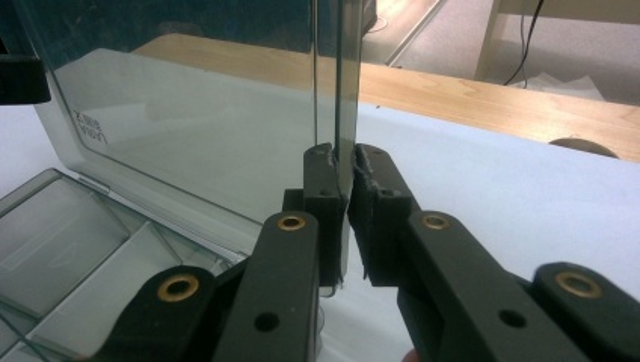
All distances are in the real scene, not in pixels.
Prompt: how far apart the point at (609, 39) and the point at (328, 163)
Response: 2.198m.

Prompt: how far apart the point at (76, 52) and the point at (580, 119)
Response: 0.355m.

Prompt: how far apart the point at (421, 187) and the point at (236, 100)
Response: 0.135m.

